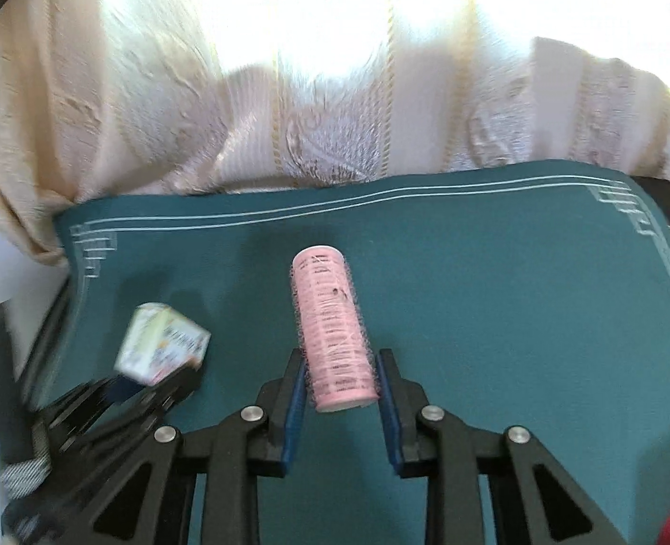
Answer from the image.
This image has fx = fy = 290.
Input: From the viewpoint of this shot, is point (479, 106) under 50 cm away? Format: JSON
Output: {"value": true}
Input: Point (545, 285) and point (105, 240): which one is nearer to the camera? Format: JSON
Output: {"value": "point (545, 285)"}
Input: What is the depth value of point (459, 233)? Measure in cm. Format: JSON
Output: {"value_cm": 22.4}
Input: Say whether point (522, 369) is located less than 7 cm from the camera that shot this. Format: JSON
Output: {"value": false}
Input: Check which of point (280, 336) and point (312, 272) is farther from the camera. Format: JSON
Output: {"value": "point (280, 336)"}
